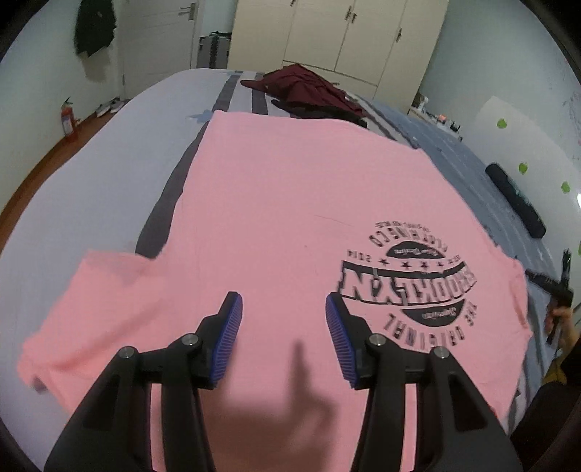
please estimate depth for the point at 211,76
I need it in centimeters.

70.0 centimetres

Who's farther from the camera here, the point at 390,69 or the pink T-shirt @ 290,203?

the point at 390,69

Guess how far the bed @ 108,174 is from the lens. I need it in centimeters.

26.0 centimetres

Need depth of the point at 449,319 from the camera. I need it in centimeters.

20.7 centimetres

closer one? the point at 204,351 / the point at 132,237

the point at 204,351

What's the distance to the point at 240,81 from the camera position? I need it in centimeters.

65.4 centimetres

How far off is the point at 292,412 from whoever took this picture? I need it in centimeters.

13.3 centimetres

